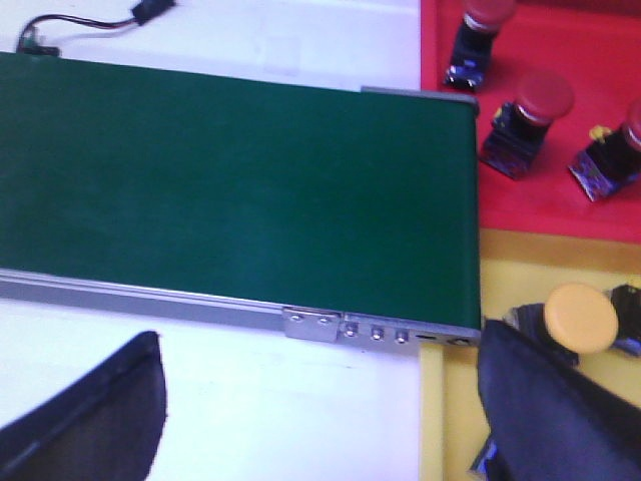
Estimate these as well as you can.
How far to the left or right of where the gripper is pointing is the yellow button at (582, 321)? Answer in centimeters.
13.7 cm right.

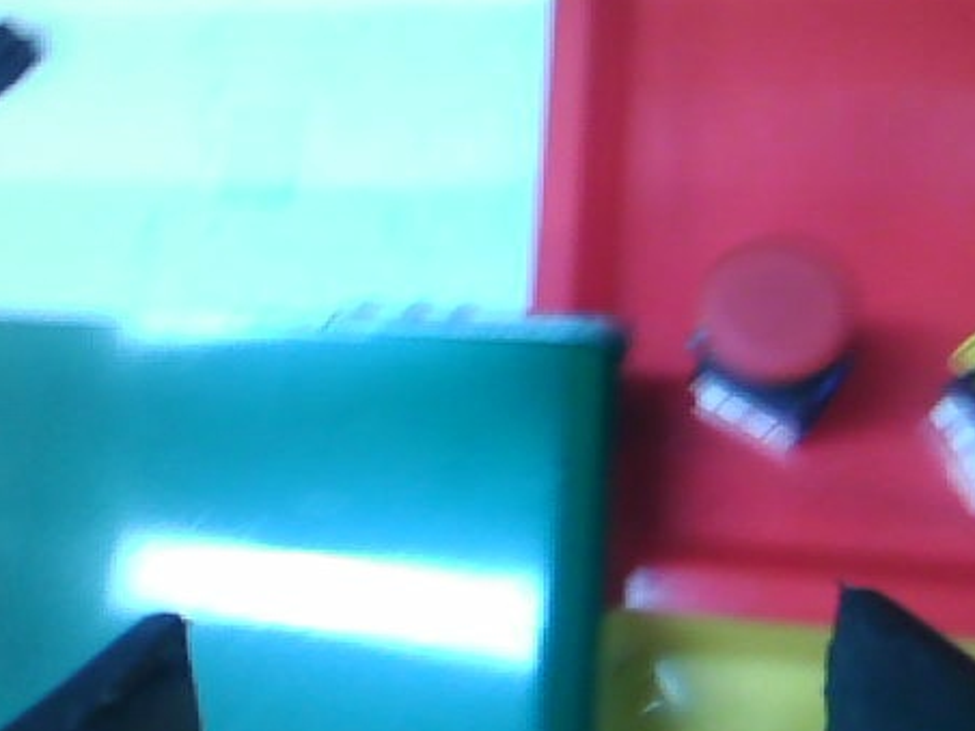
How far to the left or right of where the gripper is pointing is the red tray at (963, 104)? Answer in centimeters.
14.3 cm right.

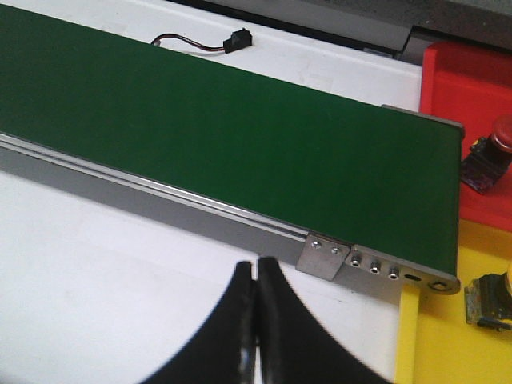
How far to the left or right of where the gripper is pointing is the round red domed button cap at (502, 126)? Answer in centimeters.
21.9 cm right.

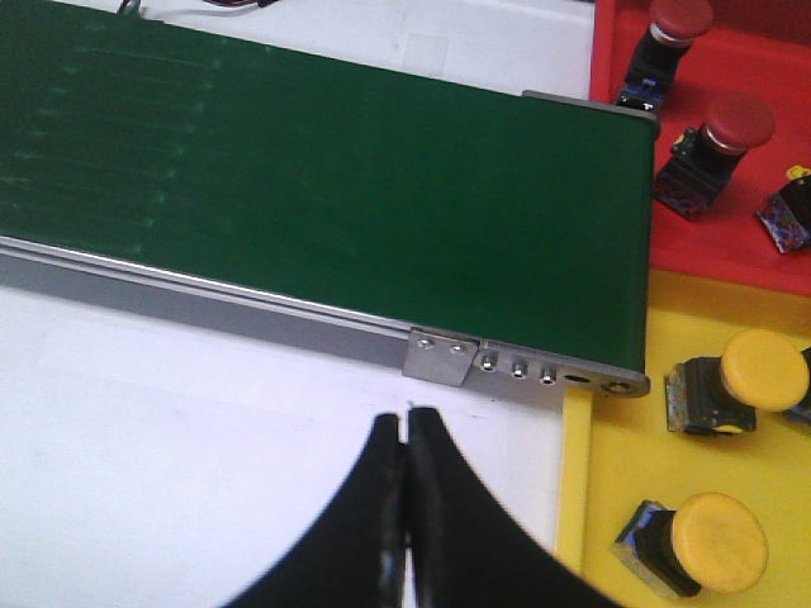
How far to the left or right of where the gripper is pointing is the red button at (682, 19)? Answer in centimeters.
16.3 cm right.

